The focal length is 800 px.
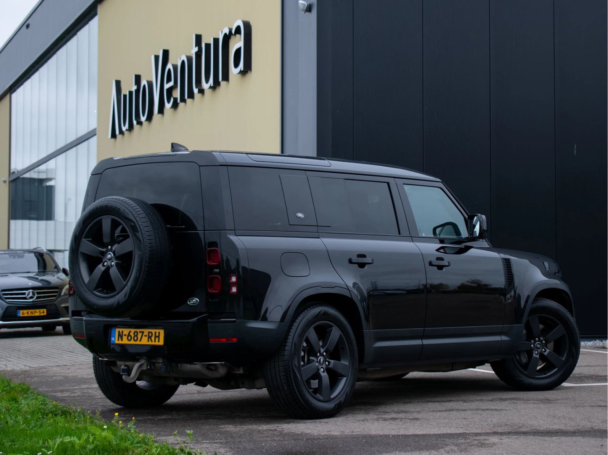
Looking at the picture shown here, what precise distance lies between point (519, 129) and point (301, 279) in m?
8.24

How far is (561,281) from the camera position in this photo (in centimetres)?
779

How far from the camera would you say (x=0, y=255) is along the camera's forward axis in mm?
15953

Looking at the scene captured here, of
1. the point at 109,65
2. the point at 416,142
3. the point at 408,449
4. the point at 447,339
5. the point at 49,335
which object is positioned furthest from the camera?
the point at 109,65

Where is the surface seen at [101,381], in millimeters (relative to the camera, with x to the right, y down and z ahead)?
(-1632, 1245, 6418)

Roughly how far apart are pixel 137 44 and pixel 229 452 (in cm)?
1797

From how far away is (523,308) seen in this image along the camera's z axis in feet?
24.2

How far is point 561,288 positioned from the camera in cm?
775

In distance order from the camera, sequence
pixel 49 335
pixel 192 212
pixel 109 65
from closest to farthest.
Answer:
pixel 192 212
pixel 49 335
pixel 109 65

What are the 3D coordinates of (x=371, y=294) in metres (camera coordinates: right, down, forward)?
(0.53, 0.53, 6.21)

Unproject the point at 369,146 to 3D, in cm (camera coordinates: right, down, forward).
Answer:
(100, -124, 1218)

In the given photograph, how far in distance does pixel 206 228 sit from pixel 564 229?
29.0ft

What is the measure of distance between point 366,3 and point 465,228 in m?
6.00

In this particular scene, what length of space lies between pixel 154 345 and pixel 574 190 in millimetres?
9356

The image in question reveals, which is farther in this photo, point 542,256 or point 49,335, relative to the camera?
point 49,335

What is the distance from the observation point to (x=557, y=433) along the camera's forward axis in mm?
5383

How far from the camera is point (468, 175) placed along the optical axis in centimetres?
1266

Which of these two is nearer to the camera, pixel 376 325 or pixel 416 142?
pixel 376 325

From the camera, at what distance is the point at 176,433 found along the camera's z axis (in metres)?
4.59

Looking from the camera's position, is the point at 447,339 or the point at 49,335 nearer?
the point at 447,339

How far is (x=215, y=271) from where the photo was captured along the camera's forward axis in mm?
5477

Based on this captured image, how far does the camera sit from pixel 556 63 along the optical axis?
43.1ft

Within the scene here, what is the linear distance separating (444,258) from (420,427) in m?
1.76
